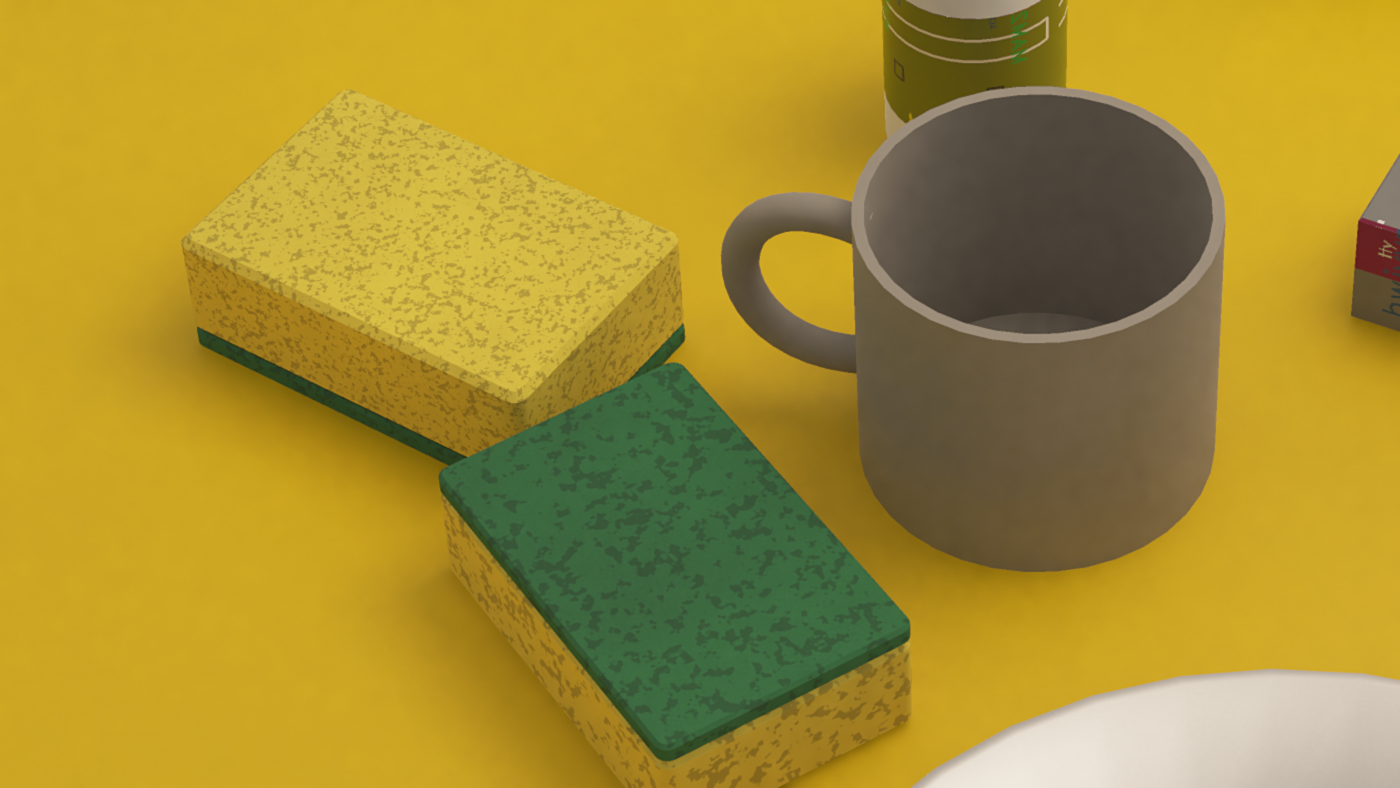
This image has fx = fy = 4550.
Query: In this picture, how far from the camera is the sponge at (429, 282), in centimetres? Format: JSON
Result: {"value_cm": 115.9}
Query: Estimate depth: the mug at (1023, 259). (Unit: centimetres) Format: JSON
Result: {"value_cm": 117.6}
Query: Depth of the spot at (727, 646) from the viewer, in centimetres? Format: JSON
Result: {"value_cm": 107.2}
